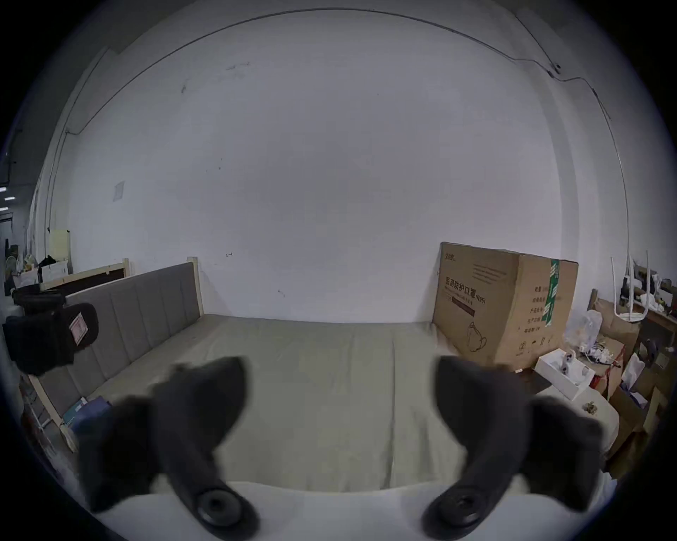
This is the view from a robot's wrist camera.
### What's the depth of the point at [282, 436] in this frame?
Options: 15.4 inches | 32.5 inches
15.4 inches

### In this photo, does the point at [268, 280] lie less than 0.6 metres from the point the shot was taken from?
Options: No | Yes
No

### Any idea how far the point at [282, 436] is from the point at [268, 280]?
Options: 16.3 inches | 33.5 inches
33.5 inches

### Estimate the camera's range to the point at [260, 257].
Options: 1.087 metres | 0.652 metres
1.087 metres

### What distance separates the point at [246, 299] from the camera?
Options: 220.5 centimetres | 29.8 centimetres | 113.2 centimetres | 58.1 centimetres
113.2 centimetres

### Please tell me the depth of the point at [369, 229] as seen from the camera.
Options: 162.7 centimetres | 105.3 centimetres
105.3 centimetres

